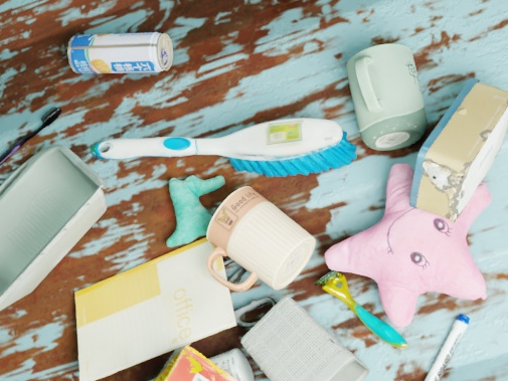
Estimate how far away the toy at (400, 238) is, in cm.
105.2
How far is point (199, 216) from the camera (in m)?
1.160
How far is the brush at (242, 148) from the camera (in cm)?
113.8
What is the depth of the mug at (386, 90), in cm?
109.4
